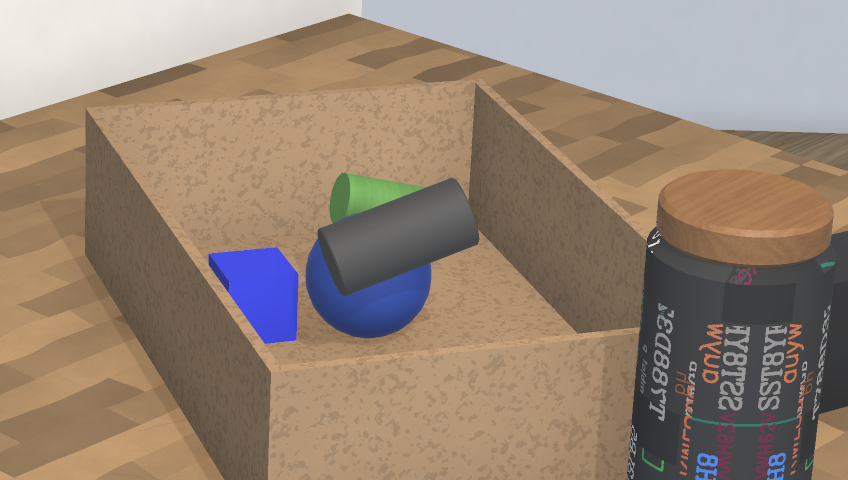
**Compute the depth of the surface at column 742, row 181 in camera coordinates. Use centimeters. Digits only.**
109

**What's the 3D distance the block at column 261, row 290 to the jar at column 732, row 329? Use centimeters. Digits only.**
28

**Give the depth of the block at column 261, row 290 relative to the camera. Use centimeters. Digits only.**
125

**Ranking the jar at column 732, row 329 and the cylinder at column 398, row 236 by distance from the camera, which comes out farther?**
cylinder

